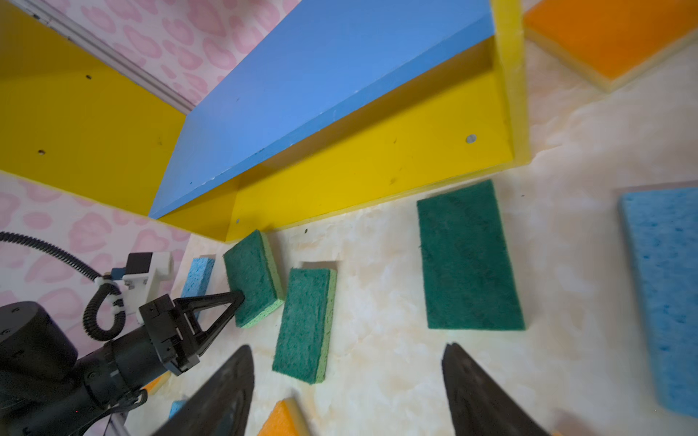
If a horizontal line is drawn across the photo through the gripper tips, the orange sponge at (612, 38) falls above it.
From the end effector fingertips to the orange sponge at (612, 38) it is 30.1 cm.
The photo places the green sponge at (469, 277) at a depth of 20.0 cm.
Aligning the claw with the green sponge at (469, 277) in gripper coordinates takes 10.2 cm right and 4.3 cm down.
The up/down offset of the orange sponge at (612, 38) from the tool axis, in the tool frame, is 12.1 cm up.
